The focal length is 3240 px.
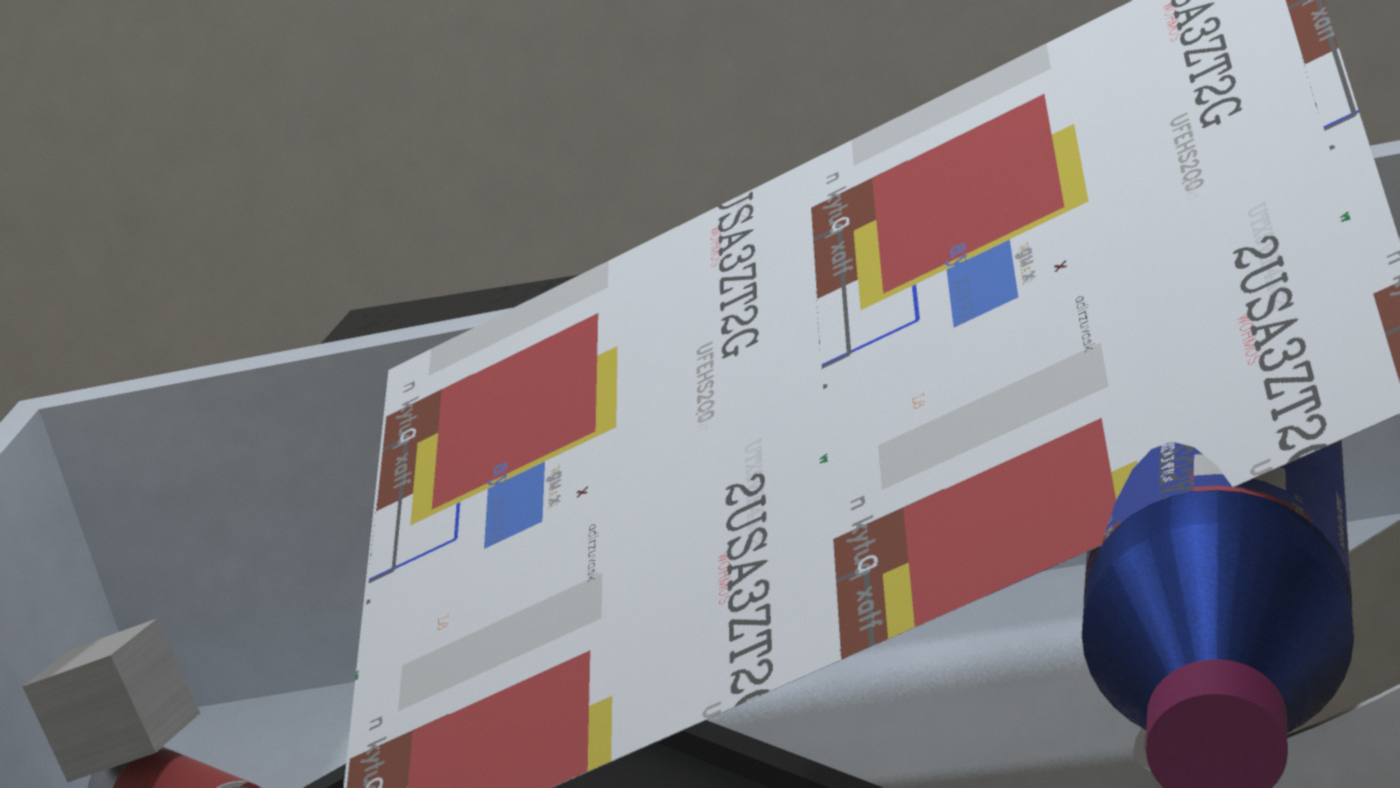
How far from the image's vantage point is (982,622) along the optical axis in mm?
1016

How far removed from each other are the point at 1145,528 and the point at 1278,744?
0.201ft

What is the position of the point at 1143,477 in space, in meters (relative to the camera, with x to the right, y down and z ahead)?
(0.102, 0.019, 0.744)

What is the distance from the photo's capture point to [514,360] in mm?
934

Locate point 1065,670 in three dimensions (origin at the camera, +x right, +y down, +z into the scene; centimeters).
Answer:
(11.0, 8.3, 97.2)

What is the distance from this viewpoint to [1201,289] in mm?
785

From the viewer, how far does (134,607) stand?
3.605ft

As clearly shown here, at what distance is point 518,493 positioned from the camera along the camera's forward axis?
883 mm

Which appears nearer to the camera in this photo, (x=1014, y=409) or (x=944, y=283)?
(x=1014, y=409)

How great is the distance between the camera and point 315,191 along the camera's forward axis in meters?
3.622

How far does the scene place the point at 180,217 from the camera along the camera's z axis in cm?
368.1

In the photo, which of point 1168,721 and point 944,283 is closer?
point 1168,721

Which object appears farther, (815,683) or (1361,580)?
(815,683)

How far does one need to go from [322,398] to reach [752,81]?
2405 millimetres

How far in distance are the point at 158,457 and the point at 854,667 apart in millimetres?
245

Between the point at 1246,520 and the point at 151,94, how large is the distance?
302.1cm

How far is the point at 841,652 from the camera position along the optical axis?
0.761 meters

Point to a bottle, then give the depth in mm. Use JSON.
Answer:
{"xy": [1221, 611], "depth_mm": 704}
